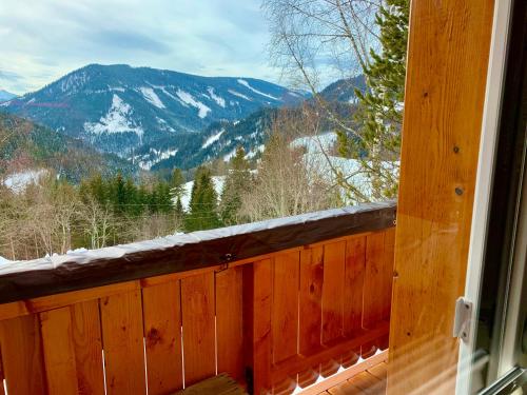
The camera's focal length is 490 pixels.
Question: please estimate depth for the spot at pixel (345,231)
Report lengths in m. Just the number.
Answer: 2.89

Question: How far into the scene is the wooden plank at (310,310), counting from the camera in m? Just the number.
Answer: 2.93

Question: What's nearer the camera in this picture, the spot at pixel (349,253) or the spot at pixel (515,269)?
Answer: spot at pixel (515,269)

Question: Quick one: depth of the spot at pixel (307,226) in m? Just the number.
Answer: 2.78

